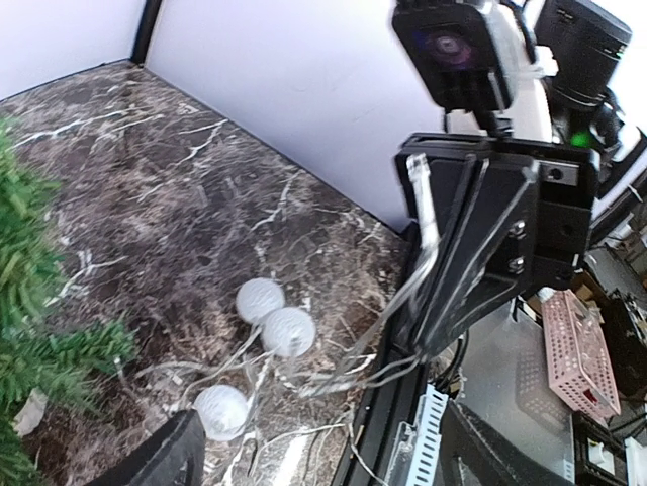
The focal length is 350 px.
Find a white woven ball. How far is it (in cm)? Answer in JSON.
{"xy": [288, 334], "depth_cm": 35.4}
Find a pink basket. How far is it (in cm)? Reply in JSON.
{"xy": [584, 385], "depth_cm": 48.5}
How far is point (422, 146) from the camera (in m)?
0.161
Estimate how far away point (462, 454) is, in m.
0.077
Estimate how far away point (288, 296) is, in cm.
42.1
